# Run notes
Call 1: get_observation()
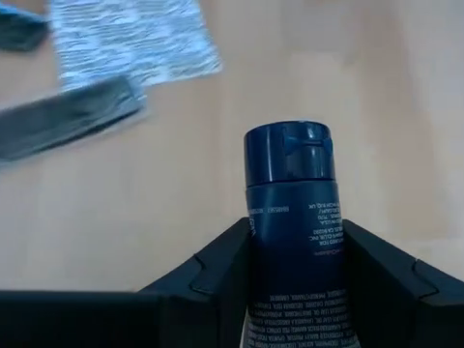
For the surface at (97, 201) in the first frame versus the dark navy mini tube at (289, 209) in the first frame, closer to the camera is the dark navy mini tube at (289, 209) in the first frame.
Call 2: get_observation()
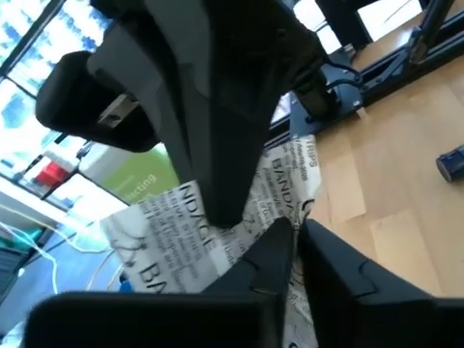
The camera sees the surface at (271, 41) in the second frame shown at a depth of 11.7 cm.
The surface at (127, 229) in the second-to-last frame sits 16.0 cm from the camera.
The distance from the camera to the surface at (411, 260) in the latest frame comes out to 27.6 cm.
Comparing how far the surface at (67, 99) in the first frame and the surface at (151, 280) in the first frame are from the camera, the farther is the surface at (67, 99) in the first frame.
